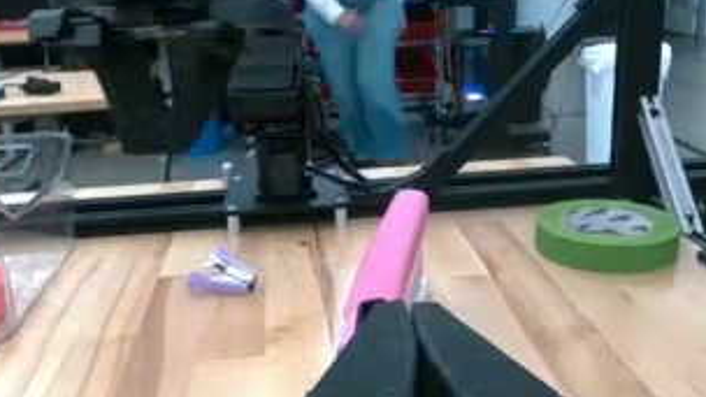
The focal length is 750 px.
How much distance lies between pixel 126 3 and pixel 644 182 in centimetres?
55.8

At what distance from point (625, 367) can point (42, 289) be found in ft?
1.52

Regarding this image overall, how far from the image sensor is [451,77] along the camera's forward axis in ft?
14.90

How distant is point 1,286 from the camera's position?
0.57 m

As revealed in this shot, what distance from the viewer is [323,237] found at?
72.4cm

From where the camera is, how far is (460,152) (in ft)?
2.51

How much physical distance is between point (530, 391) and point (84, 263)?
2.173 ft

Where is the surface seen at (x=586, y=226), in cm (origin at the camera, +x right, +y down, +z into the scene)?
(20.5, 2.5, 66.2)

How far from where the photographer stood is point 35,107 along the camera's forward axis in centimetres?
193.2

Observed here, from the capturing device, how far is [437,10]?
4286 mm

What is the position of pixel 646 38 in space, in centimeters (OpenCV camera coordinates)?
(29.1, -15.9, 74.9)

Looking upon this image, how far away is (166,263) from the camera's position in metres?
0.68

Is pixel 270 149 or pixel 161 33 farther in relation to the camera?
pixel 270 149

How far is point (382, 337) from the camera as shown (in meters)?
0.09

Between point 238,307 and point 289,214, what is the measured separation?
0.20m

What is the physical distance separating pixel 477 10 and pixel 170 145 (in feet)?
13.39

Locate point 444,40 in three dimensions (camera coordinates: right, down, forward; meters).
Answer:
(0.530, -0.913, 4.383)

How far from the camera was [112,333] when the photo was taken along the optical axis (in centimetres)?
54.7

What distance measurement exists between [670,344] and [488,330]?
0.12m
